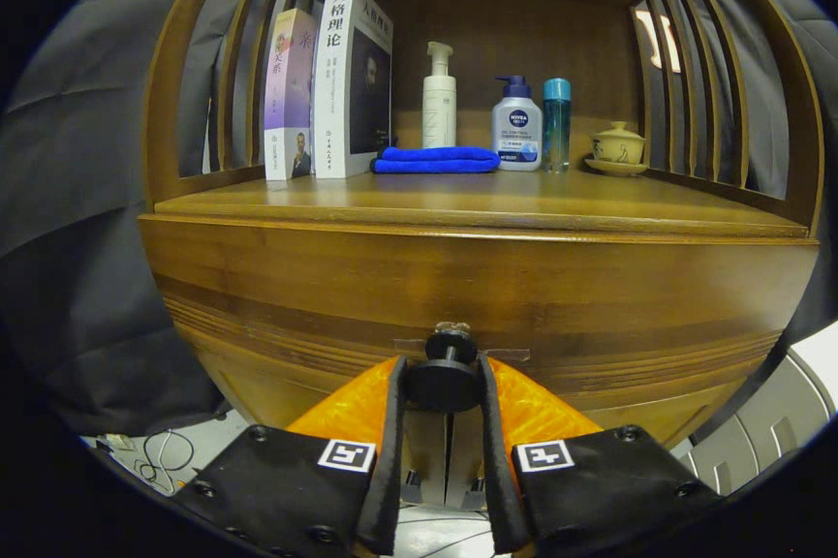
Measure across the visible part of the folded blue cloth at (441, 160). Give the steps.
True span ≈ 14.0 cm
Edges: (375, 160), (499, 160)
Apparent span = 499 - 375 = 124 px
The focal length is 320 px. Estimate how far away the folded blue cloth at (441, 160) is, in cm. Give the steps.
Distance = focal length * true span / apparent span = 320 * 14.0 / 124 = 36.1 cm
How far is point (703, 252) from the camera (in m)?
0.134
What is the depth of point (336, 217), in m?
0.169
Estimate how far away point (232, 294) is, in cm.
19.0
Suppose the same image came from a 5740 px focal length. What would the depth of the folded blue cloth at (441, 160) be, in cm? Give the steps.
Distance = focal length * true span / apparent span = 5740 * 14.0 / 124 = 648.1 cm
